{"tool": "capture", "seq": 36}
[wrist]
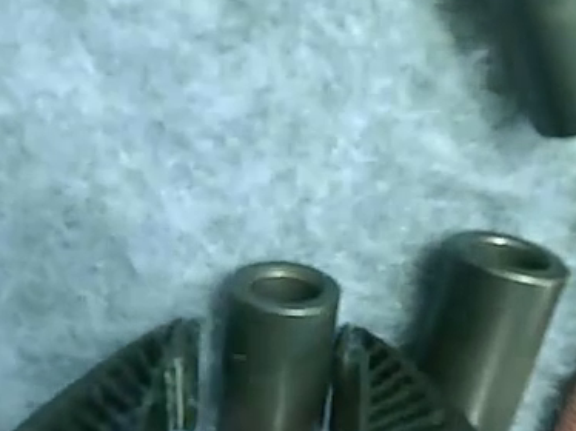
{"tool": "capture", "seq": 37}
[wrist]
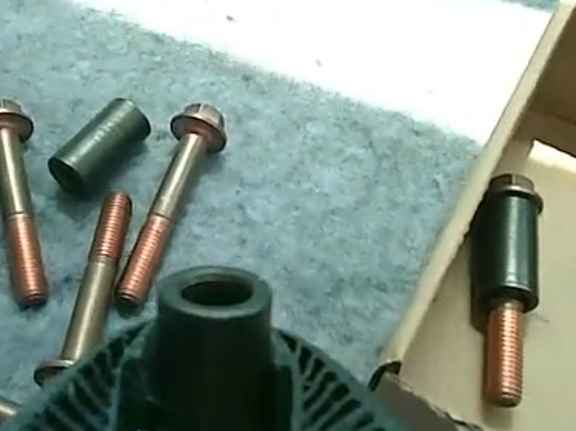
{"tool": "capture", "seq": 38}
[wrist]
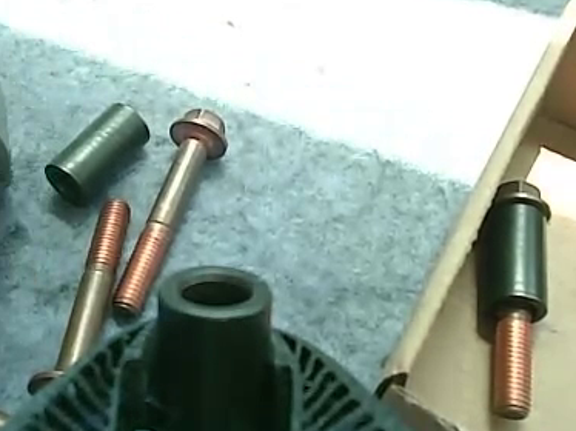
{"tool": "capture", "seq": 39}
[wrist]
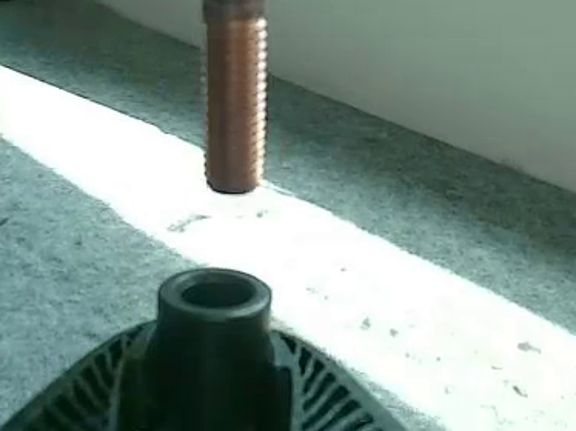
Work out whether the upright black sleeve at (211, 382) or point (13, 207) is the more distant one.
point (13, 207)
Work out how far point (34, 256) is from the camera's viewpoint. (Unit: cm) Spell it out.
thirty-five centimetres
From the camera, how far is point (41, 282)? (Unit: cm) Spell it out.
thirty-three centimetres
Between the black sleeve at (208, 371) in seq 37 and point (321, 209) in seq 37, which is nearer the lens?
the black sleeve at (208, 371) in seq 37
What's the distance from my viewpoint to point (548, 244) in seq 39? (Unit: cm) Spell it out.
forty-two centimetres
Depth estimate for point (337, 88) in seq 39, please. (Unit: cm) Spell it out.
fifty-six centimetres
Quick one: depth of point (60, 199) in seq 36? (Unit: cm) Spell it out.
eleven centimetres
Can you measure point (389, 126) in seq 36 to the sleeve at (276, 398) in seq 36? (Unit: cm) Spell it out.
four centimetres
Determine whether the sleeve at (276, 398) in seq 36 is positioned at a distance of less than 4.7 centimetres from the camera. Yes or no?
no
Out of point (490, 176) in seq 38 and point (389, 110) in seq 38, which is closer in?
point (490, 176) in seq 38
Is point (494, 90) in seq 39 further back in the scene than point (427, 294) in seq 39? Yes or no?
yes
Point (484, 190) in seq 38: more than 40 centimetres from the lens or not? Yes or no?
no
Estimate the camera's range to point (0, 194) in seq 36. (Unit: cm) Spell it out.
eleven centimetres
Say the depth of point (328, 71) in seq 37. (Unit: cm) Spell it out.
twenty-eight centimetres
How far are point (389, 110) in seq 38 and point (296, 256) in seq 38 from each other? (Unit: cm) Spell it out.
eight centimetres
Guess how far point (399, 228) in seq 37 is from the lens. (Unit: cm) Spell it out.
twenty-four centimetres
